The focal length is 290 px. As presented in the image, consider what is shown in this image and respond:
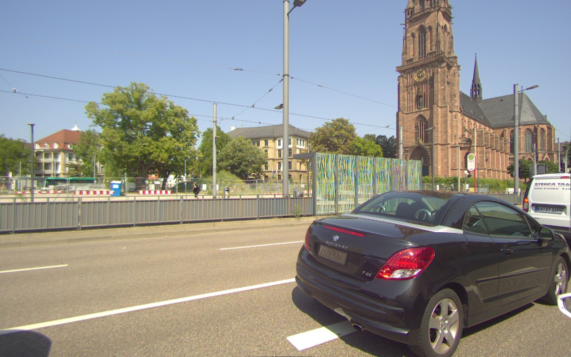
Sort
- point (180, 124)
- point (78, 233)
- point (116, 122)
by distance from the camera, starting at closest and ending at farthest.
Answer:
1. point (78, 233)
2. point (116, 122)
3. point (180, 124)

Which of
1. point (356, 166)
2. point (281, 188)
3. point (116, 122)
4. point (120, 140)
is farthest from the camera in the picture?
point (116, 122)

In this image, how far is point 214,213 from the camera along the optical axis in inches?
416

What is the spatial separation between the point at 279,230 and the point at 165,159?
5261 centimetres

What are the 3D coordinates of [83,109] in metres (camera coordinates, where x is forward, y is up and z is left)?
(53.12, 12.37, 37.06)

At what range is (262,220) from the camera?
11.3 m

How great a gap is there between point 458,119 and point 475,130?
5042mm

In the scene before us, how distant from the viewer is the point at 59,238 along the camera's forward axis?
7820 mm

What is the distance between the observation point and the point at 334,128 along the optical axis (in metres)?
76.0

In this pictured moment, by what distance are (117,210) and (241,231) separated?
3.84 m

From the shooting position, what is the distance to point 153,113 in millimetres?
54822

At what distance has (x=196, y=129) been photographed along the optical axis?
63.8 m

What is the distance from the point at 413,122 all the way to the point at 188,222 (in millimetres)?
79431

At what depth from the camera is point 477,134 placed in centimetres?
7596

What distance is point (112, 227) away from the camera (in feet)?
29.1

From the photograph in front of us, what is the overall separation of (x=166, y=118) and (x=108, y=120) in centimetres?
1121

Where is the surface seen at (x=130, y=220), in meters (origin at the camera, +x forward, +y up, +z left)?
(9.18, -1.20, 4.94)

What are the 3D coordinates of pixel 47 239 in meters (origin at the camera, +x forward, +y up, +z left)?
(7.69, -1.48, 6.32)

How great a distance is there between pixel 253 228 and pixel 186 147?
53.8 meters

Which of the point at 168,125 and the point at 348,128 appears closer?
the point at 168,125

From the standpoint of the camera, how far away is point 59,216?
8.31 metres

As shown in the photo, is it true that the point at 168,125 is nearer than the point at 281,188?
No

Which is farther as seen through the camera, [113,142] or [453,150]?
[453,150]
